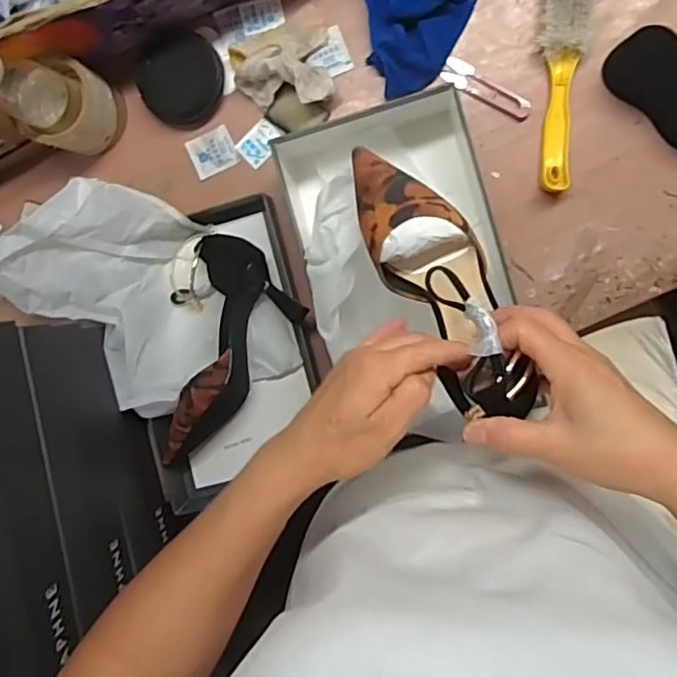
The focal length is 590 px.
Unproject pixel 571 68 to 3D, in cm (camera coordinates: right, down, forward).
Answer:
(22.8, -26.7, 56.5)

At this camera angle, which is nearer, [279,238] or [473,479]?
[473,479]

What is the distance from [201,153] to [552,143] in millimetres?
367

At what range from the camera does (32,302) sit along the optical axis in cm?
60.8

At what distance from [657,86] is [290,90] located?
0.359m

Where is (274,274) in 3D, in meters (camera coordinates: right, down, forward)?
(-0.071, -0.072, 0.644)

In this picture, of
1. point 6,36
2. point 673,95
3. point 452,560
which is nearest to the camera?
point 452,560

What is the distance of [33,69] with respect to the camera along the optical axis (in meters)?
0.546

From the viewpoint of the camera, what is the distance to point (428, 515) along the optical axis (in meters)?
0.408

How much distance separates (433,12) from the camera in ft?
1.840

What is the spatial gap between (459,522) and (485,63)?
44.6cm

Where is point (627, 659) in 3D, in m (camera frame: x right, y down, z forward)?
(0.118, 0.129, 0.265)

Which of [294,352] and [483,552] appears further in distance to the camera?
[294,352]

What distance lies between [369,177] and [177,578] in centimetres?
32.0

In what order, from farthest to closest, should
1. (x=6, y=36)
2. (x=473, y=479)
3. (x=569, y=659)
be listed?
(x=6, y=36) > (x=473, y=479) > (x=569, y=659)

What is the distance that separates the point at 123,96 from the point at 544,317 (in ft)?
1.661

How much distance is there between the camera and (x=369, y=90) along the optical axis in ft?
1.973

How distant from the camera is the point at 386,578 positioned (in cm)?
33.4

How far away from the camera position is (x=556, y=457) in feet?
1.189

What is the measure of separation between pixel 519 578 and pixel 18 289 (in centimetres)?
52.8

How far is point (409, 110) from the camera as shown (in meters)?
0.582

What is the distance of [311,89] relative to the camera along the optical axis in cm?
57.3

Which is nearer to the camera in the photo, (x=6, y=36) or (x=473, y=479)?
(x=473, y=479)
